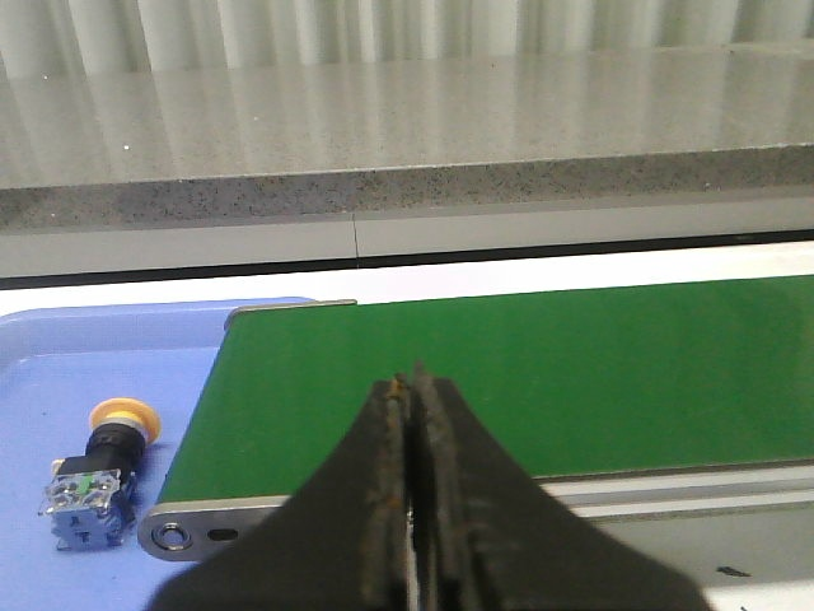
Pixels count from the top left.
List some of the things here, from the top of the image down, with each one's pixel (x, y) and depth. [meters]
blue tray: [56, 365]; 0.455 m
green board: [575, 382]; 0.302 m

